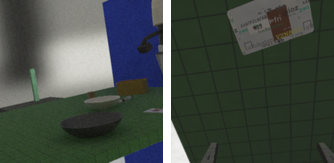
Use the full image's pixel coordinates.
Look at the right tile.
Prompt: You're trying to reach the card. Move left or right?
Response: To grasp the card, the jaws have to slide right.

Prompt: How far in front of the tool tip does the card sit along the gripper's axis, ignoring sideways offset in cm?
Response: The remaining forward travel before the fingers are even with the card is 11.2 cm.

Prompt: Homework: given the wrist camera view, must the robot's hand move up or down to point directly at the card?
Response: As shown by the wrist cam, the gripper reaches the card in aim by moving up.

